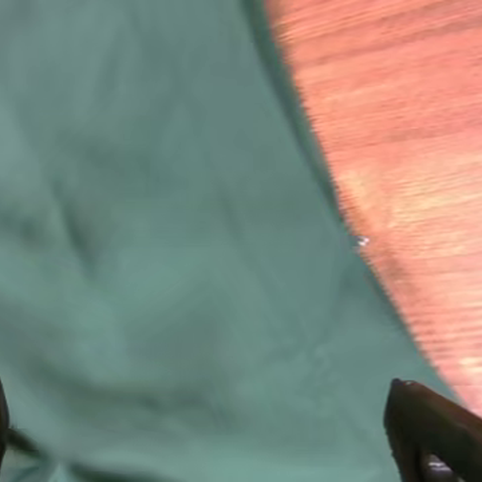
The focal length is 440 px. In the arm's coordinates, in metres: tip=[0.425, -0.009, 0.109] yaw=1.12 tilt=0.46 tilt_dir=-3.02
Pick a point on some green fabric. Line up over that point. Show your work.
Green fabric: at (63, 226)
Going straight down, the gripper lands at: (271, 302)
Gap right in the image: about -0.116 m
Gap up in the image: about 0.035 m
Image right, in the arm's axes = (cos(yaw), sin(yaw)) = (cos(1.12), sin(1.12)) = (0.436, 0.900)
Image up, in the arm's axes = (-sin(yaw), cos(yaw)) = (-0.900, 0.436)
Move = gap right * image right + gap up * image up = -0.116 * (0.436, 0.900) + 0.035 * (-0.900, 0.436) = (-0.082, -0.089) m
New position = tip + move = (0.425, -0.009) + (-0.082, -0.089) = (0.343, -0.098) m
Length of the move = sqrt((-0.082)^2 + (-0.089)^2) = 0.121 m
Lined up already (within 0.02 m)? 0.121 >= 0.02, so no
